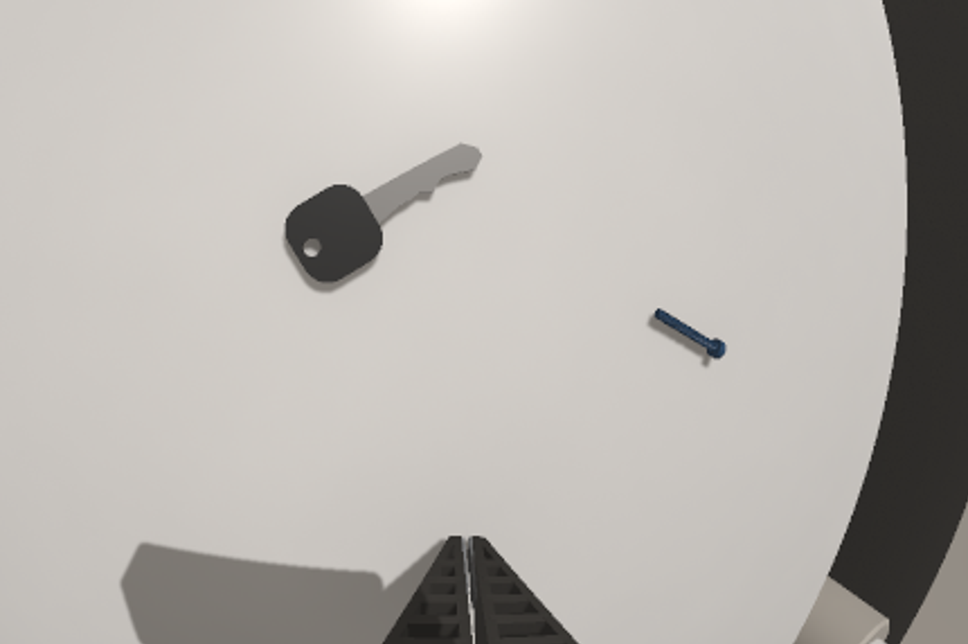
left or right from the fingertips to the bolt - right
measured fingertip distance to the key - 84 millimeters
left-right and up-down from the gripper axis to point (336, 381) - 30 millimeters left / 44 millimeters up
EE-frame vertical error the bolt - 51 millimeters up
